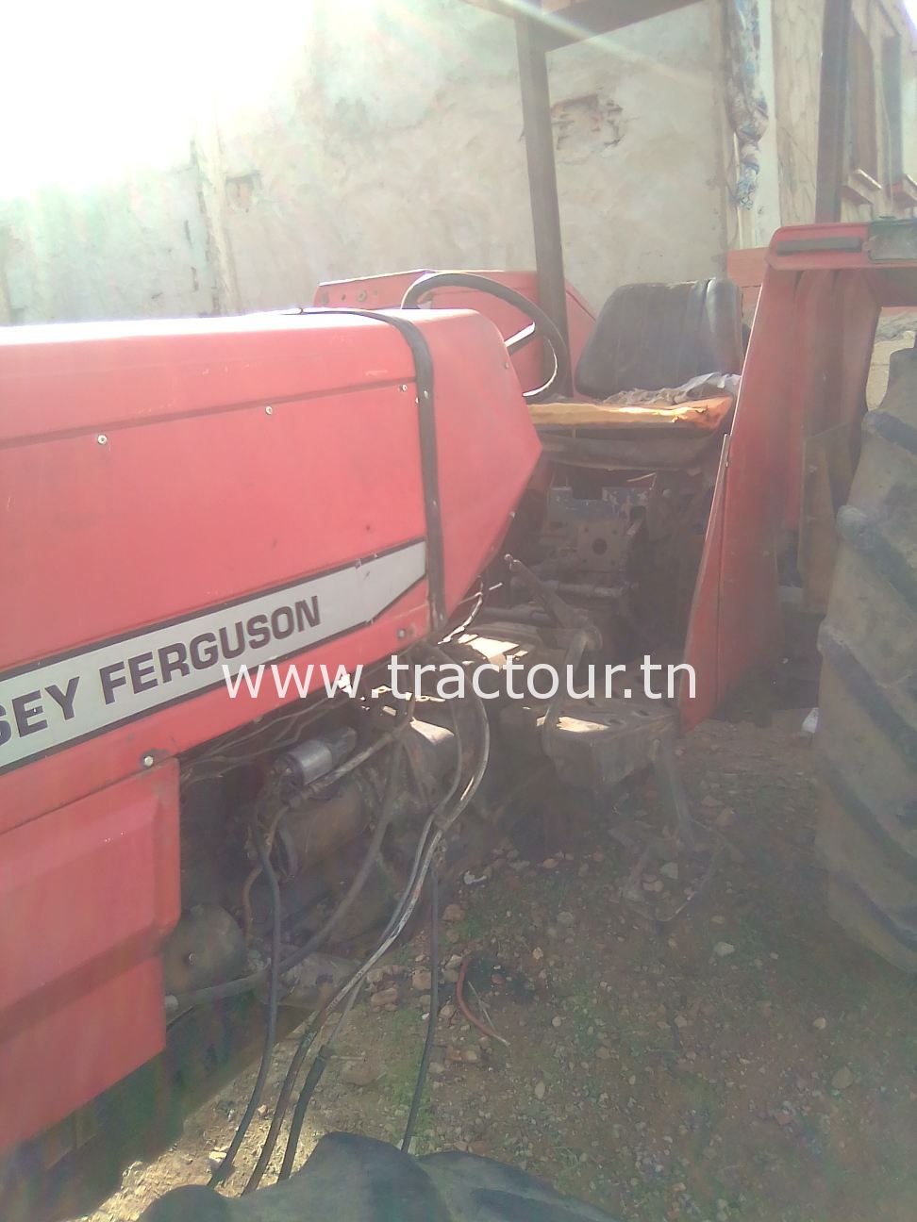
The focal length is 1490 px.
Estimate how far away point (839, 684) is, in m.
2.514
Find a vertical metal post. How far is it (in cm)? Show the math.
Position in the image: (541, 173)
Opposite edges: (527, 20), (564, 390)
Size in pixels = sqrt((564 - 527)**2 + (390 - 20)**2) = 372 px
Actual size ~ 99.7 cm
Distance from the camera = focal length * actual size / size in pixels = 1490 * 99.7 / 372 = 399.3 cm
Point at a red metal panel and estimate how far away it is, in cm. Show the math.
Position in the image: (475, 445)
Opposite edges: (466, 591), (474, 316)
Size in pixels = sqrt((474 - 466)**2 + (591 - 316)**2) = 275 px
Actual size ~ 44.9 cm
Distance from the camera = focal length * actual size / size in pixels = 1490 * 44.9 / 275 = 243.3 cm
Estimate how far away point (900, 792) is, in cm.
243.9
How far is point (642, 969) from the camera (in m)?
2.970
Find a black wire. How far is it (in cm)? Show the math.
Position in the image: (271, 1014)
Opposite edges: (222, 1181), (256, 822)
Size in pixels = sqrt((256 - 222)**2 + (1181 - 822)**2) = 361 px
Actual size ~ 53.1 cm
Distance from the camera = focal length * actual size / size in pixels = 1490 * 53.1 / 361 = 219.2 cm
